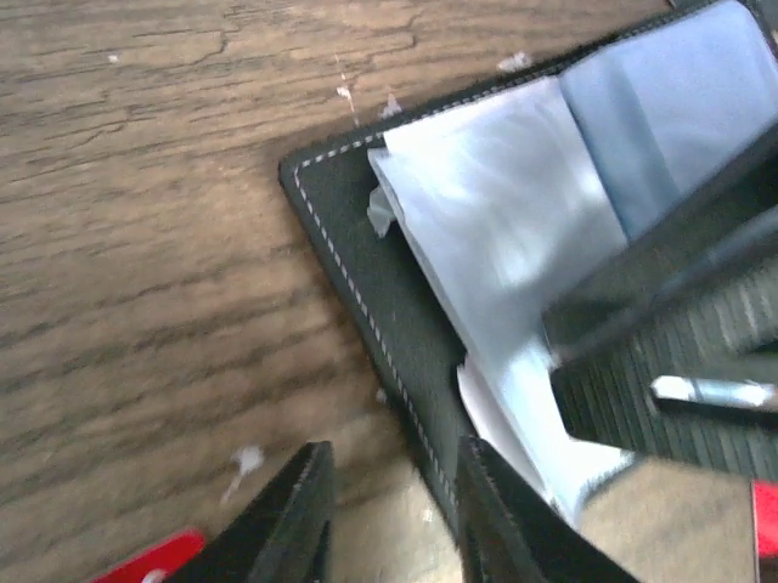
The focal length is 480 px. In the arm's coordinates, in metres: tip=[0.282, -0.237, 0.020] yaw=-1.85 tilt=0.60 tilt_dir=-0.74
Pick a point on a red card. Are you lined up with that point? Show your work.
Red card: at (161, 559)
Where the gripper would land, going straight down: (380, 455)
Gap right in the picture ≈ -0.044 m
Gap up in the picture ≈ -0.016 m
Picture right, in the arm's axes = (cos(yaw), sin(yaw)) = (cos(-1.85), sin(-1.85)) = (-0.276, -0.961)
Picture up, in the arm's axes = (-sin(yaw), cos(yaw)) = (0.961, -0.276)
Move = gap right × picture right + gap up × picture up = -0.044 × (-0.276, -0.961) + (-0.016) × (0.961, -0.276) = (-0.003, 0.047) m
Target = tip + move = (0.282, -0.237) + (-0.003, 0.047) = (0.279, -0.190) m
Length of the move = √((-0.003)² + 0.047²) = 0.047 m
Lined up (within 0.02 m)? 0.047 ≥ 0.02, so no
